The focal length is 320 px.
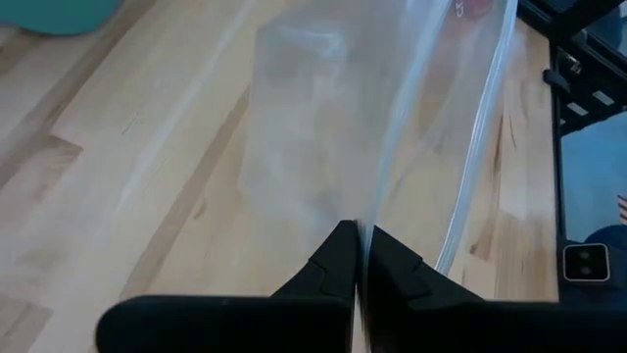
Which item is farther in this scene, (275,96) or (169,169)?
(275,96)

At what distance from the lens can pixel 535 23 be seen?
0.56m

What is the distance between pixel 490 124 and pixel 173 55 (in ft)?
1.28

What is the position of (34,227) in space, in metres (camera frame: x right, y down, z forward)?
(-0.184, 0.031, 0.205)

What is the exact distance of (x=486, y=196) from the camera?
0.37 meters

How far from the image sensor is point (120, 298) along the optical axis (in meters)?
0.21

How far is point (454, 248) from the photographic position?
326 millimetres

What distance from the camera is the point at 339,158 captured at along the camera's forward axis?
298 millimetres

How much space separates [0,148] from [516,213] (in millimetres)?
493

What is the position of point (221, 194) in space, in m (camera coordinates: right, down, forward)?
(-0.077, 0.012, 0.258)

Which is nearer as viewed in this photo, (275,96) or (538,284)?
(275,96)

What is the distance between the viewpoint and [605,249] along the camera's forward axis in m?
0.34

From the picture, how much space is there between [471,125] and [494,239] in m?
0.14

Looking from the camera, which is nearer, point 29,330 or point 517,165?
point 29,330

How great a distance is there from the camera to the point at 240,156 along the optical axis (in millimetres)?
275

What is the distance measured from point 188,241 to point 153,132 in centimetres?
9.3

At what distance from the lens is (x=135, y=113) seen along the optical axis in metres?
0.25

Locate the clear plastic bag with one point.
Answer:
[333, 127]
